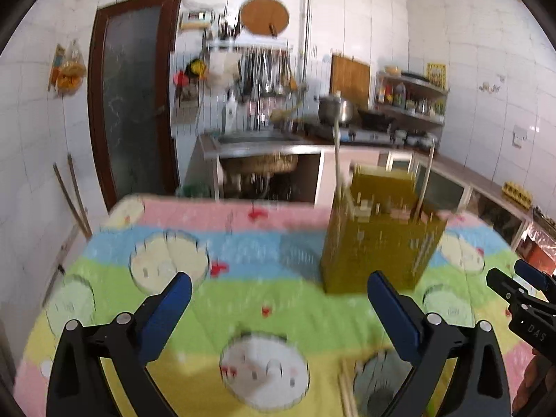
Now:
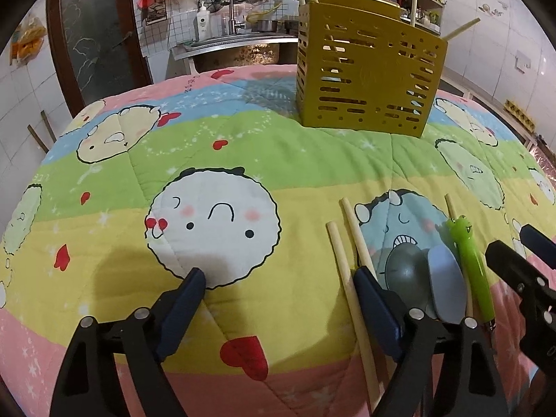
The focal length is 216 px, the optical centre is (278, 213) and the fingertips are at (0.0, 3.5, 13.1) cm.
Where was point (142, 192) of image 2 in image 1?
[210, 342]
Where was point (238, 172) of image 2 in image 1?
[282, 340]
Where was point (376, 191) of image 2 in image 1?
[370, 351]
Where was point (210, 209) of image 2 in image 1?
[266, 365]
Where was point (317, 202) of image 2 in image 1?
[332, 362]
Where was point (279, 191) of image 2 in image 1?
[309, 355]
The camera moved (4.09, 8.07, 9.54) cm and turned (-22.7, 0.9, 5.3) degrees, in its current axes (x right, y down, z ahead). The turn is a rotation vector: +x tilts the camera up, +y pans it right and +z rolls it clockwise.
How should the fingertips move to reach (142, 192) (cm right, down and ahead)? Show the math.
Same point in image 1: (210, 342)
Lens distortion: too large to triangulate
Depth by eye: about 14.9 cm
Right of the camera: about -11.0 cm
Down from the camera: about -1.7 cm
Offset = (right, down, depth) - fingertips = (-11.0, -1.7, 14.9) - (0.0, 3.5, 13.1) = (-11.0, -5.2, 1.8) cm
Between the fingers? no
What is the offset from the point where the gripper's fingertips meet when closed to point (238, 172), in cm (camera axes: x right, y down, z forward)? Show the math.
Same point in image 1: (282, 340)
Lens distortion: too large to triangulate
Depth by eye: about 16.1 cm
Right of the camera = (x - centre x) * depth / focal length = (238 - 278) * 16.1 / 216 = -3.0 cm
Down from the camera = (y - centre y) * depth / focal length = (172 - 213) * 16.1 / 216 = -3.1 cm
Offset = (right, down, depth) - fingertips = (-3.0, -3.1, 16.1) - (0.0, 3.5, 13.1) = (-3.0, -6.6, 3.0) cm
Between the fingers? no
